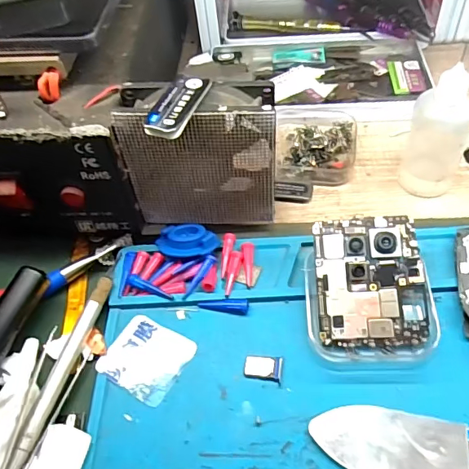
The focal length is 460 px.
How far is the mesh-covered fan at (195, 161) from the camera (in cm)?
25.5
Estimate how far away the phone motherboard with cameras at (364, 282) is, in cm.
23.3
